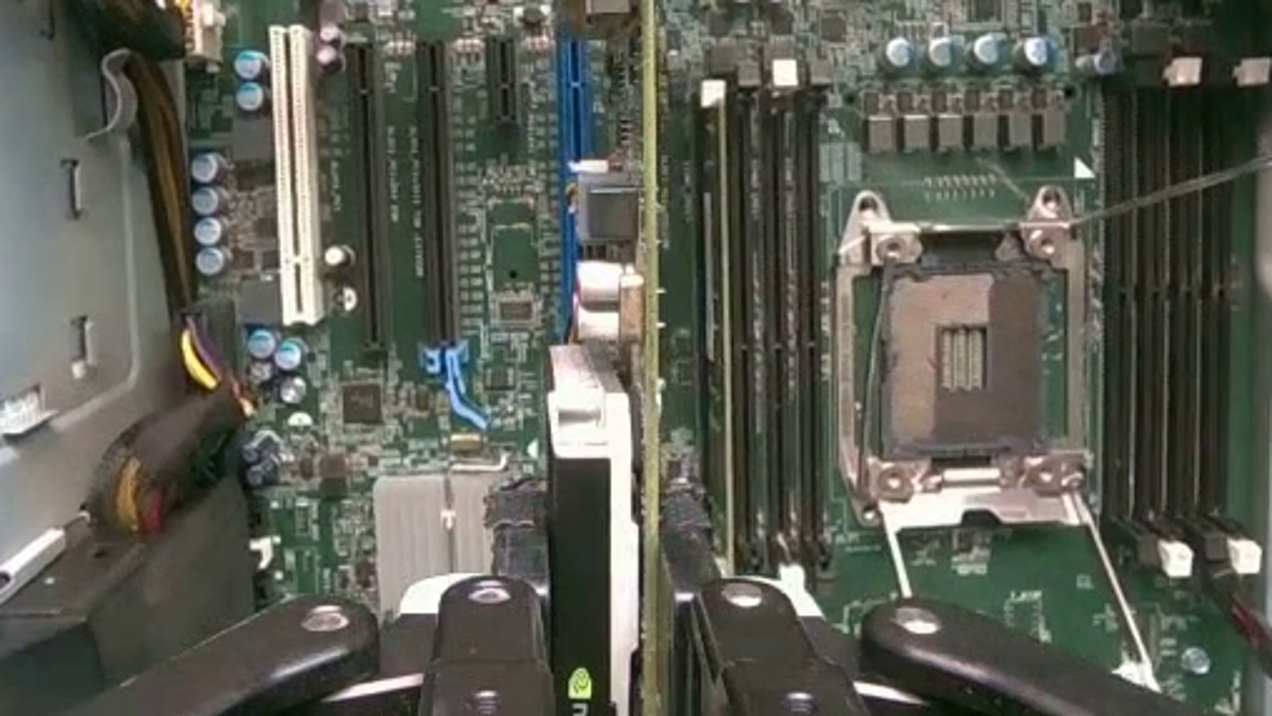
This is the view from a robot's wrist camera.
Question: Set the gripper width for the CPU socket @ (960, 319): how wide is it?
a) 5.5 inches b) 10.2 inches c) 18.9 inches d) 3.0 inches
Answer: d) 3.0 inches

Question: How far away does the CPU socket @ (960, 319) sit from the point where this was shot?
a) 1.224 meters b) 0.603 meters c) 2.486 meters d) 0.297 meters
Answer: d) 0.297 meters

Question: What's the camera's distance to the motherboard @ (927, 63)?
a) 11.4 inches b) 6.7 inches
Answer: a) 11.4 inches

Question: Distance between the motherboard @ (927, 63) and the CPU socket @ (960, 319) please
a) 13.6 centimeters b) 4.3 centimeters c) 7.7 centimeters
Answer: c) 7.7 centimeters

